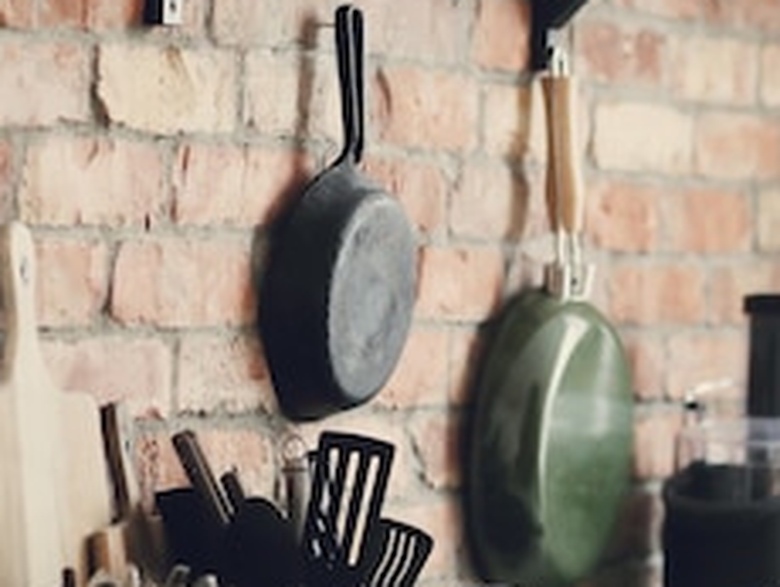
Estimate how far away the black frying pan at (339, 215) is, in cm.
283.0
